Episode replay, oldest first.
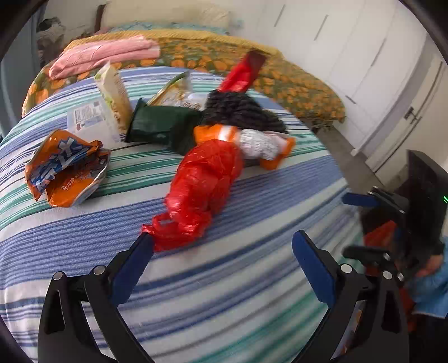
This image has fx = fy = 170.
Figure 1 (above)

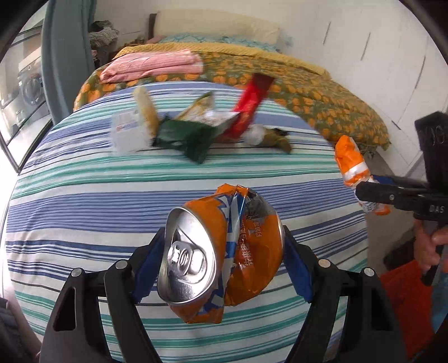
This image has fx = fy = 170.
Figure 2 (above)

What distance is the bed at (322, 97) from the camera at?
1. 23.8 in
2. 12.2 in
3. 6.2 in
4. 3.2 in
1.
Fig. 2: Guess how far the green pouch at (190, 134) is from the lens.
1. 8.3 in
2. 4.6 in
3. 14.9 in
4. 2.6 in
1.
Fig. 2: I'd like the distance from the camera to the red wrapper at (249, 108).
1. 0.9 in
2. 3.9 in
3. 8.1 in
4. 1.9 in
3.
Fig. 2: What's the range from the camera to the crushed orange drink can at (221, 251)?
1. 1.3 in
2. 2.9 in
2.
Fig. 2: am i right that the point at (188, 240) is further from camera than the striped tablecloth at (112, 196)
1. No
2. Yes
1.
